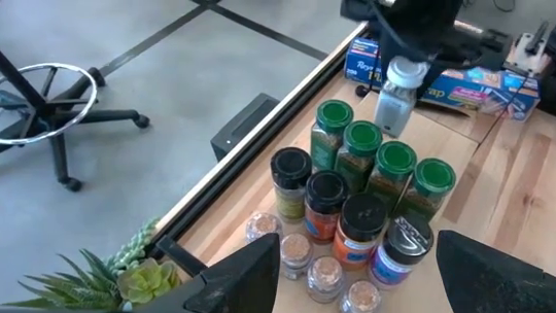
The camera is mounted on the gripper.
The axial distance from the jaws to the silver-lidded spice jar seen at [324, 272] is 8 inches.
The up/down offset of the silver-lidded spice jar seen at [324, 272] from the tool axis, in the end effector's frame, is 6 inches down.
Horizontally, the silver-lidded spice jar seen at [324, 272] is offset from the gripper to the left.
